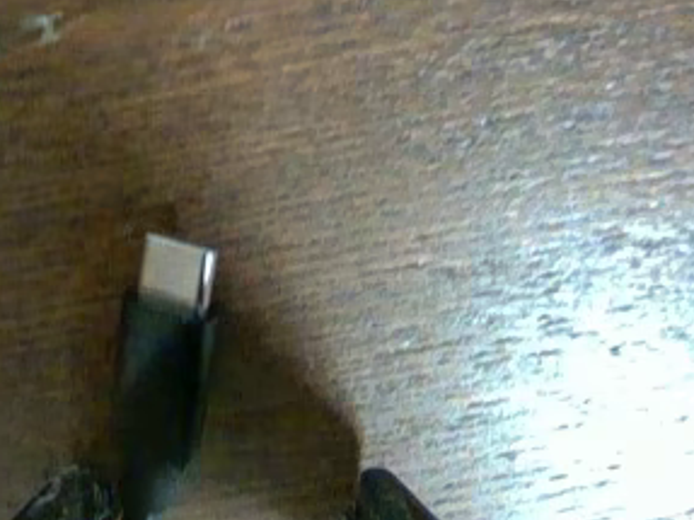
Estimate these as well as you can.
- Straight-line distance, the spot at x=259, y=78 to the spot at x=663, y=180? Report lengths in inches.
= 1.9
- The spot at x=663, y=180 closer than 6.6 inches to the lens? True or false?
= true
- Estimate the distance between the camera and the spot at x=359, y=305. Report lengths in inches.
= 3.6
- How much is the distance from the spot at x=199, y=25 to the spot at x=359, y=305? Report lengths in inches.
= 1.4
- Taking depth into account, what's the distance between the spot at x=571, y=230 and the spot at x=259, y=337? Report lengths in inches.
= 1.5
- Find the depth of the spot at x=259, y=78. Report lengths in inches.
= 3.2
